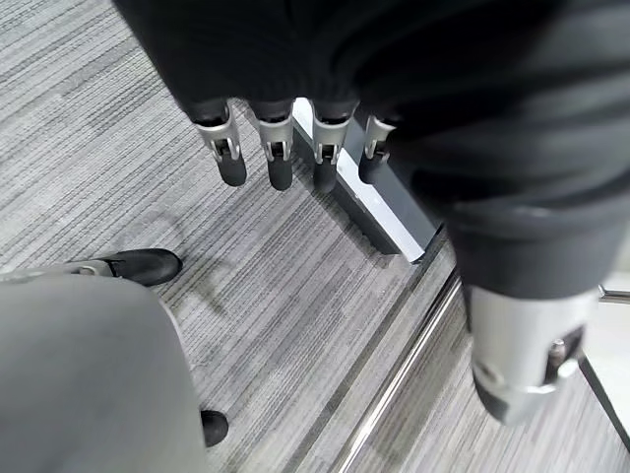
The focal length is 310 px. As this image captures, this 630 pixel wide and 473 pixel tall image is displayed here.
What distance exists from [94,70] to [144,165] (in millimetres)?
166

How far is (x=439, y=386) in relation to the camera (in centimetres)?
84.0

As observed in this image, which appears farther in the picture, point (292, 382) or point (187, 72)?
point (292, 382)

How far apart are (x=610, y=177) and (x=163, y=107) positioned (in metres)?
0.656

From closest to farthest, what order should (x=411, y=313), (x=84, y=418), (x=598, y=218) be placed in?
(x=598, y=218) → (x=84, y=418) → (x=411, y=313)

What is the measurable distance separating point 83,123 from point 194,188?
191 mm

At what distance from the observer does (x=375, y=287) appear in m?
0.750

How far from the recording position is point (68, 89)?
0.493 m

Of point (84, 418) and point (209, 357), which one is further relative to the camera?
point (209, 357)

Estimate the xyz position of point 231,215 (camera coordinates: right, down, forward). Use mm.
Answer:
(-176, -74, 600)

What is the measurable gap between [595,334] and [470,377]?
0.506 m

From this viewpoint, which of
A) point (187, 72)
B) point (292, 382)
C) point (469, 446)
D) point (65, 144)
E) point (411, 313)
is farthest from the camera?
point (469, 446)

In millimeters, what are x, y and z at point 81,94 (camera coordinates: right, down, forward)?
(-392, -260, 500)

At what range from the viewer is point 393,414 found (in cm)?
76.1

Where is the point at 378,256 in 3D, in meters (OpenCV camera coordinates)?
(0.141, 0.008, 0.759)

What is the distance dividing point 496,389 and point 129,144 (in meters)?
0.630

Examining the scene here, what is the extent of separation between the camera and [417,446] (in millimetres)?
792

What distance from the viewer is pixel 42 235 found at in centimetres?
47.3

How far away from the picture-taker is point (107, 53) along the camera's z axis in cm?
51.7

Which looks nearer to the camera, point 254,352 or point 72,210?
point 72,210

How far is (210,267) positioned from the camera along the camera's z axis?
22.78 inches

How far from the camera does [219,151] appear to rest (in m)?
0.141

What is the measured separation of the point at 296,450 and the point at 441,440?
43.4 centimetres
